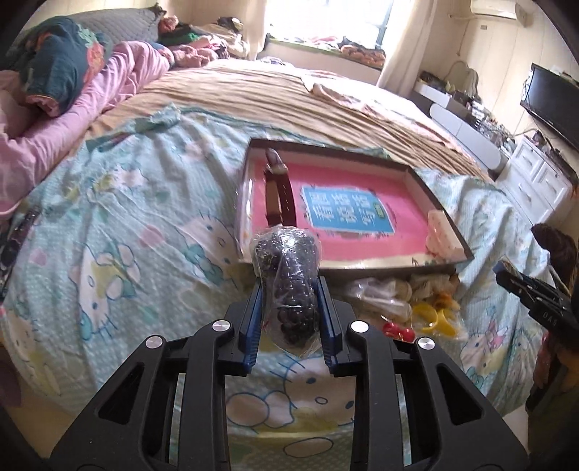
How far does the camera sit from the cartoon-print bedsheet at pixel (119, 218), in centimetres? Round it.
~21 cm
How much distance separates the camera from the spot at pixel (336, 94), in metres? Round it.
~0.74 m
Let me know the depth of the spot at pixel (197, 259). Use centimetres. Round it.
~20 cm
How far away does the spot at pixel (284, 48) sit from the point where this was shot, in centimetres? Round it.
~202 cm
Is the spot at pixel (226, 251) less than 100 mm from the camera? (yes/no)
No
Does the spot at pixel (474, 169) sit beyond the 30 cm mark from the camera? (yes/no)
Yes
